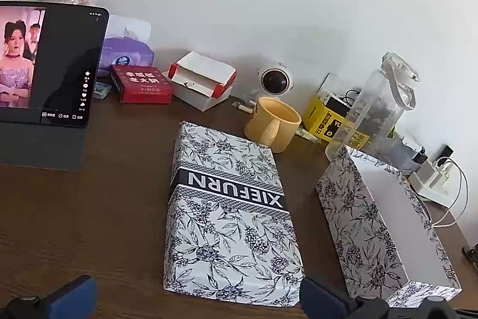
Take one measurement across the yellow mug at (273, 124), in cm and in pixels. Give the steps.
Real size ≈ 8.6 cm
Opposite edges: (253, 113), (293, 135)
Size in pixels = sqrt((293 - 253)^2 + (135 - 113)^2) = 46 px
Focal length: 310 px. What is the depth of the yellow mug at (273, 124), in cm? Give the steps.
Distance from the camera = focal length * real size / size in pixels = 310 * 8.6 / 46 = 58.0 cm
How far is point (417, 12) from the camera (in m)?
0.536
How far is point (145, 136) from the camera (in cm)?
49.0
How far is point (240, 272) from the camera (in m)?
0.312
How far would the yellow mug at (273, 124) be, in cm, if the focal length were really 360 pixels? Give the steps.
Distance from the camera = focal length * real size / size in pixels = 360 * 8.6 / 46 = 67.3 cm
